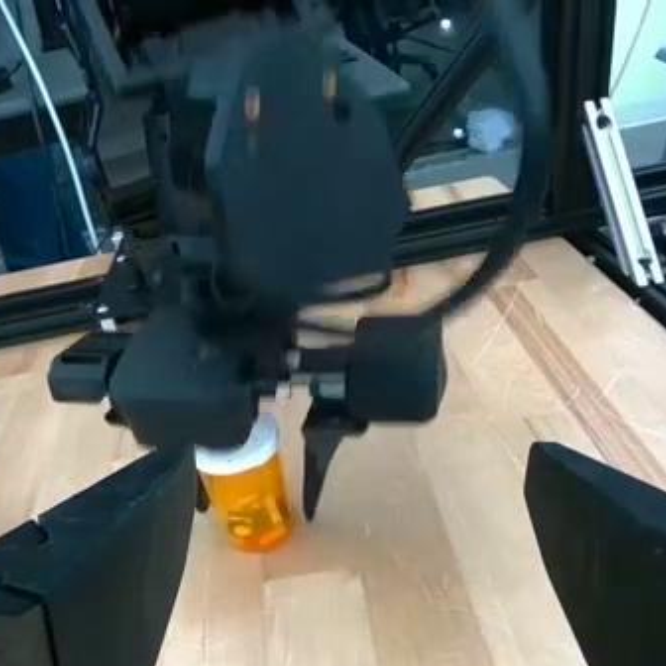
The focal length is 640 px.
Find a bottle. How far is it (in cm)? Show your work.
Position in the image: (240, 472)
Edge pixels: (209, 492), (281, 480)
Size in the image = sqrt((281 - 209)**2 + (492 - 480)**2) = 73 px
Physical size ~ 3.5 cm
Depth = focal length * physical size / size in the image = 640 * 3.5 / 73 = 30.7 cm
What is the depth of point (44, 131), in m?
0.82
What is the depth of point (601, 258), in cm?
51.3
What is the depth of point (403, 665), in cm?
26.8
